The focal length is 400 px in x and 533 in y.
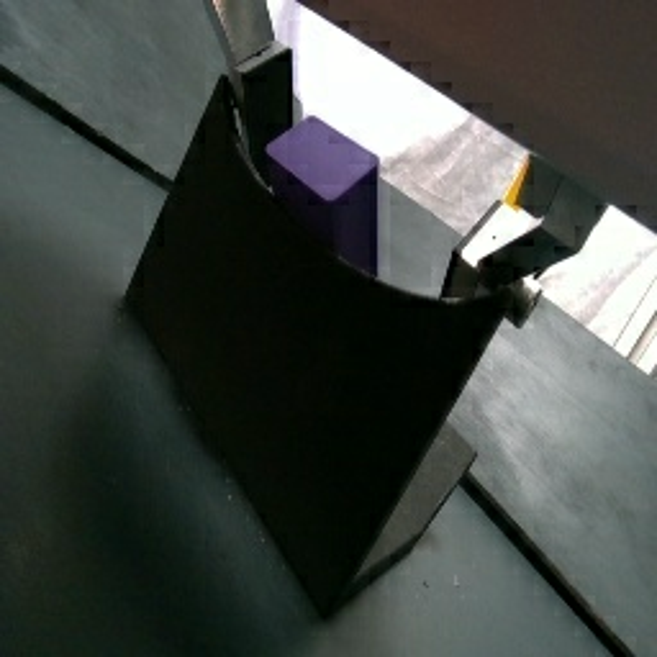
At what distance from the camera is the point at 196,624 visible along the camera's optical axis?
0.244 feet

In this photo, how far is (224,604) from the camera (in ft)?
0.27

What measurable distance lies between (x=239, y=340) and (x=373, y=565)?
65mm

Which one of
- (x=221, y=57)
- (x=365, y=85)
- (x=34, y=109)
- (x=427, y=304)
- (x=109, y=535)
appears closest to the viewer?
(x=109, y=535)

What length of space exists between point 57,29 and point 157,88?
0.286 ft

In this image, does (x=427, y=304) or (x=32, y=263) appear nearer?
(x=427, y=304)

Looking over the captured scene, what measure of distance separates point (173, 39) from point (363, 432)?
1.325ft

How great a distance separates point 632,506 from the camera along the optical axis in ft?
0.95

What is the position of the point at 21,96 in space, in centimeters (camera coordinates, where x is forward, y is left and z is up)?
(28.0, 21.0, 12.4)

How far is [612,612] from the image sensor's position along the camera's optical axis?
0.25 metres

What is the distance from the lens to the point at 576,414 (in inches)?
13.06

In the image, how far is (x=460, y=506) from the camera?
0.836 ft

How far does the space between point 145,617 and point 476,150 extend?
0.58 meters

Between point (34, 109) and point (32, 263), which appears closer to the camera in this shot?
point (32, 263)

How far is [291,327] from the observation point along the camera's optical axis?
118 mm

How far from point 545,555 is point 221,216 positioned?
26.8 centimetres

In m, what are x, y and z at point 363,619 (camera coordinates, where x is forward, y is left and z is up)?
(0.107, -0.011, -0.058)

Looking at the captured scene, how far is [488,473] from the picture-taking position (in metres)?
0.30

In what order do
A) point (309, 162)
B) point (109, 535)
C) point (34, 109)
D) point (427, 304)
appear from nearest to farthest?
point (109, 535) → point (427, 304) → point (309, 162) → point (34, 109)

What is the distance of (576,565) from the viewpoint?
265mm

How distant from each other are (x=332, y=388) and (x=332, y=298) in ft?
0.06

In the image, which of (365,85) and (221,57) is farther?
(365,85)

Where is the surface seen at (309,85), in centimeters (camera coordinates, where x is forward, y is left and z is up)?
(69.9, 2.0, 32.1)
